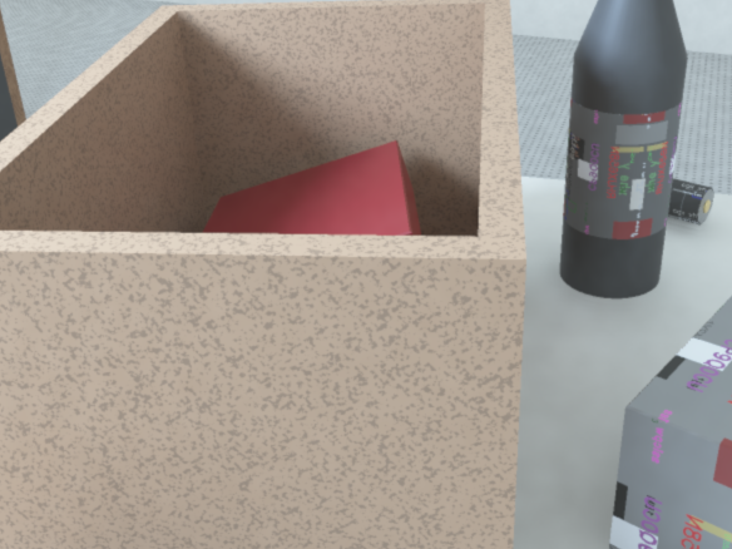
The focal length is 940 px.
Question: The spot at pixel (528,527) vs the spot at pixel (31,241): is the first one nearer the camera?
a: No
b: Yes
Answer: a: No

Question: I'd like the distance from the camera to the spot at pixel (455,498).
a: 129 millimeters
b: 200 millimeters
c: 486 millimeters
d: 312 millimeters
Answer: d: 312 millimeters

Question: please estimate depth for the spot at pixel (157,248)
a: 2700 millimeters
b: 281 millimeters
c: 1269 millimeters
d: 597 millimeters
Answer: b: 281 millimeters

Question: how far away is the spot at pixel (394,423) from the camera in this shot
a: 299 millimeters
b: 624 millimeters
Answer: a: 299 millimeters

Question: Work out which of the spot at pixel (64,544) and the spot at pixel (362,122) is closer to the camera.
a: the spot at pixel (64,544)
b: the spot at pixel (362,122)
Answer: a: the spot at pixel (64,544)

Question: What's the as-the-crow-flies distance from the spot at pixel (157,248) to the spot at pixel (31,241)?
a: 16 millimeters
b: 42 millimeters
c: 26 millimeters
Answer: b: 42 millimeters

